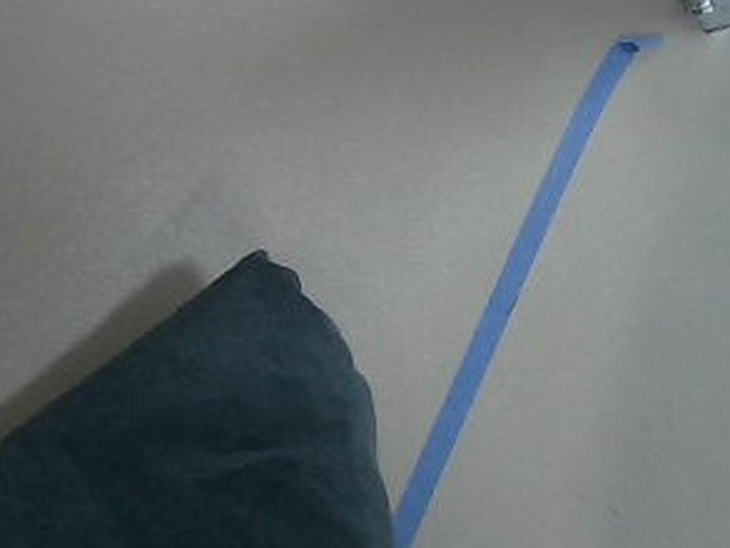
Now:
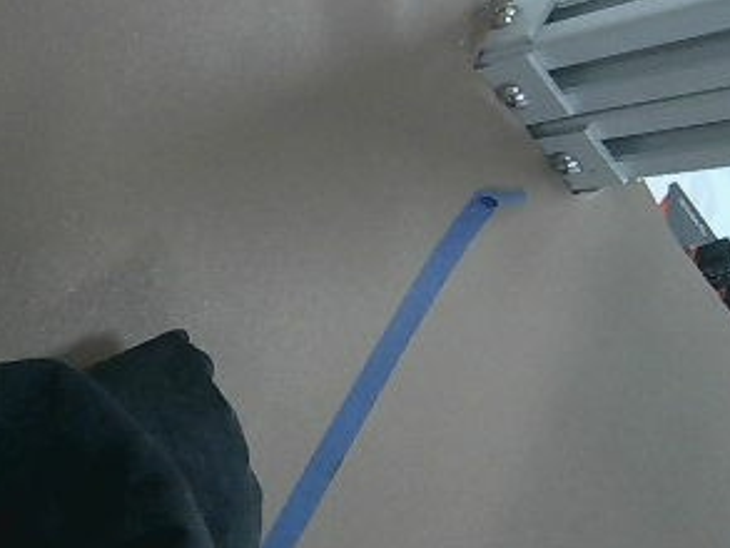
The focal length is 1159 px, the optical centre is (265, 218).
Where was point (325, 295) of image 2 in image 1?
[487, 148]
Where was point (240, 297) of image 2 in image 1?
[413, 156]
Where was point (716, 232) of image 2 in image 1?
out of view
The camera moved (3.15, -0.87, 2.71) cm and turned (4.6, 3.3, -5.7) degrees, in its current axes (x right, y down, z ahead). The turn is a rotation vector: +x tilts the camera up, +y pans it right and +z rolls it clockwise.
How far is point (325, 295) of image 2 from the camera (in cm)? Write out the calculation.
Match in image 1: (487, 148)
Lens distortion: small
Without the rotation = (487, 148) rotated by (-4.6, -3.3, 5.7) degrees = (420, 260)
Disparity in x = 420 - 325 = 95 px
Pixels from centre = 420 - 265 = 155 px
Depth = (focal length * move right - pixels from centre * move ahead) / disparity = (1159 * 3.15 - 155 * 2.71) / 95 = (3650.85 - 420.05) / 95 = 3230.8 / 95 = 34.0 cm
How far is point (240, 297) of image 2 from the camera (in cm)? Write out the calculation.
Match in image 1: (413, 156)
Lens distortion: small
Without the rotation = (413, 156) rotated by (-4.6, -3.3, 5.7) degrees = (346, 261)
Disparity in x = 346 - 240 = 106 px
Pixels from centre = 346 - 265 = 81 px
Depth = (focal length * move right - pixels from centre * move ahead) / disparity = (1159 * 3.15 - 81 * 2.71) / 106 = (3650.85 - 219.51) / 106 = 3431.34 / 106 = 32.4 cm
